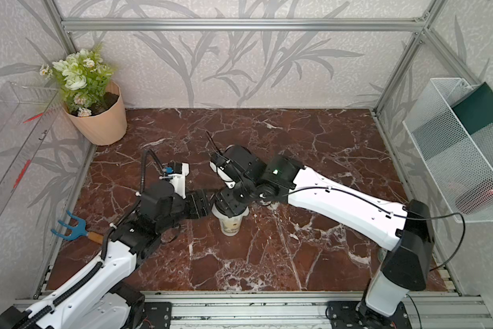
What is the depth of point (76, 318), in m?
0.461
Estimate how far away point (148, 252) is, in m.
0.600
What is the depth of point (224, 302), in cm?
78.7
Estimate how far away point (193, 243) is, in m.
0.878
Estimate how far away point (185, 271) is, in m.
0.828
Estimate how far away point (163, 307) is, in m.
0.760
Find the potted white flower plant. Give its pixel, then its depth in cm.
(93, 101), 104.2 cm
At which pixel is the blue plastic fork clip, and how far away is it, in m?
(79, 231), 0.902 m
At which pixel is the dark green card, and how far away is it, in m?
(480, 108), 0.739 m
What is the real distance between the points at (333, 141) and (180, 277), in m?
0.730
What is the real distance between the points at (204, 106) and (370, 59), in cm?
67.2
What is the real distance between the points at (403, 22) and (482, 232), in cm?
66.0
